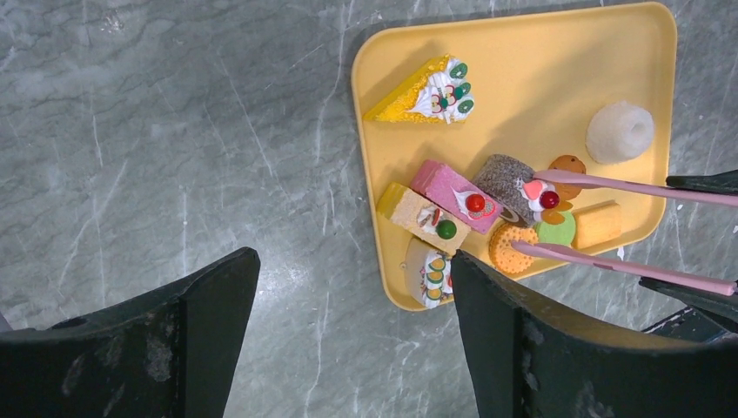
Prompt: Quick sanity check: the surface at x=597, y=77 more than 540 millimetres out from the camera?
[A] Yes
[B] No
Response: [B]

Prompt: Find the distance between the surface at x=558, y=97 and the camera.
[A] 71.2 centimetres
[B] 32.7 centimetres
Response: [B]

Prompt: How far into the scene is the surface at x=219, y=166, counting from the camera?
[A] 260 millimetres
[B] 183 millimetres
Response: [A]

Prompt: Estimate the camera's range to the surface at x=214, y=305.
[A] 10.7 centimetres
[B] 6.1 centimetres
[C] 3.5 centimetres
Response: [A]

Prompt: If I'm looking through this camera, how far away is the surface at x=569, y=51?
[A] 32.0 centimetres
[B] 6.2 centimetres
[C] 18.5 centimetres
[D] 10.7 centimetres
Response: [A]

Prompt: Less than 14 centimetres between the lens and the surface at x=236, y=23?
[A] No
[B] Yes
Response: [A]

